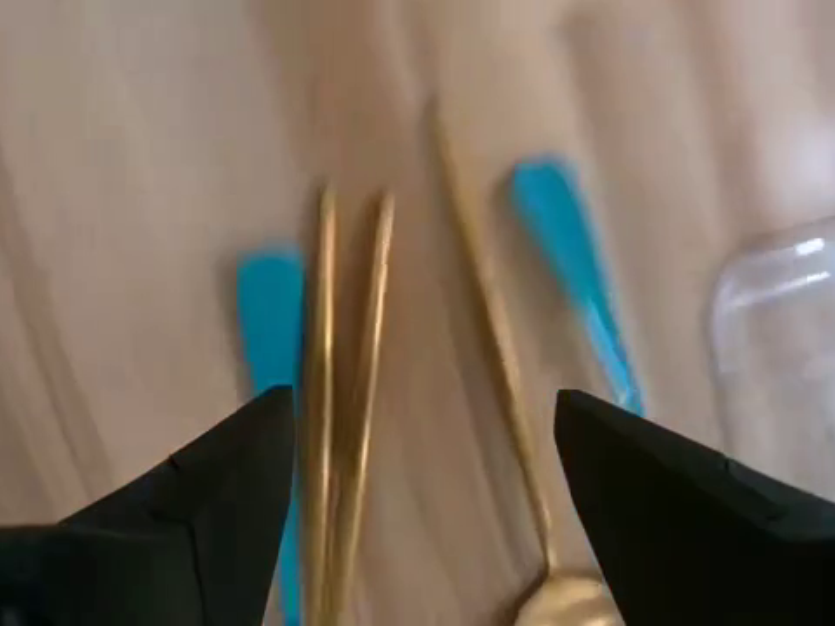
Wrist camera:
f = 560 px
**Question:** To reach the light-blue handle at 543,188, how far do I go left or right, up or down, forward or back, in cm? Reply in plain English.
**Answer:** Approximately 4.0 centimeters right, 2.9 centimeters up and 8.7 centimeters forward.

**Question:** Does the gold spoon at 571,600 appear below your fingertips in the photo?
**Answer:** Yes.

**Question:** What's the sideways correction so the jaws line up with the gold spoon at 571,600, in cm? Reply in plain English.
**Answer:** Something like 5.2 centimeters right.

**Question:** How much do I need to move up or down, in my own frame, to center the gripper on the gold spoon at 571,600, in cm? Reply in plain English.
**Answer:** Move 10.3 centimeters down.

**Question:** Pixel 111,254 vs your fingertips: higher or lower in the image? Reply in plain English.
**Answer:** In the image, pixel 111,254 appears higher than the fingertips.

